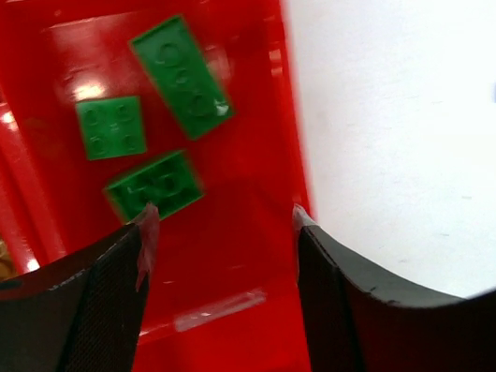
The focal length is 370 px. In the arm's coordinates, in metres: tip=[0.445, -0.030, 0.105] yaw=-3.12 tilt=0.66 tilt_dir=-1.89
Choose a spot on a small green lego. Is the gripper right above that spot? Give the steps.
Small green lego: at (166, 184)
Where the gripper would land: (194, 165)
Gap right in the image: about -0.020 m
Gap up in the image: about -0.006 m
Image right, in the arm's axes = (cos(yaw), sin(yaw)) = (cos(-3.12), sin(-3.12)) = (-1.000, -0.022)
Image up, in the arm's axes = (-sin(yaw), cos(yaw)) = (0.022, -1.000)
Move = gap right * image right + gap up * image up = -0.020 * (-1.000, -0.022) + (-0.006) * (0.022, -1.000) = (0.020, 0.006) m
Goal = tip + move = (0.445, -0.030) + (0.020, 0.006) = (0.465, -0.024) m
Length of the move = sqrt(0.020^2 + 0.006^2) = 0.021 m
Lined up (within 0.02 m)? 0.021 >= 0.02, so no
